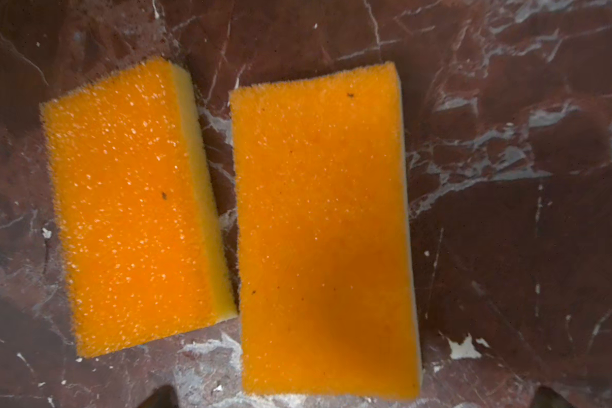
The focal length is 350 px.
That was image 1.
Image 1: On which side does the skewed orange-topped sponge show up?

Left

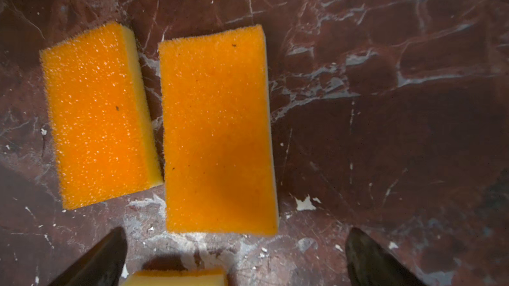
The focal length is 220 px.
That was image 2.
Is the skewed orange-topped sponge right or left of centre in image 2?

Left

